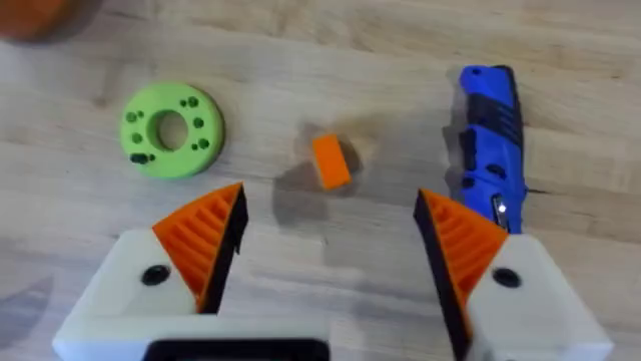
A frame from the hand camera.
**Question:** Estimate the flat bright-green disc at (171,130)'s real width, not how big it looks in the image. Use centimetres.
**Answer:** It's about 9.2 cm across.

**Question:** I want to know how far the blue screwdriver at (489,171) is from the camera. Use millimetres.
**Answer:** I'd say 308 mm.

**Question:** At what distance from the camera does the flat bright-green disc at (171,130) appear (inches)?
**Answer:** The depth is 13.5 in.

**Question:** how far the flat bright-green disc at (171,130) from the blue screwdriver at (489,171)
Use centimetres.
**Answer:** ~28.7 cm

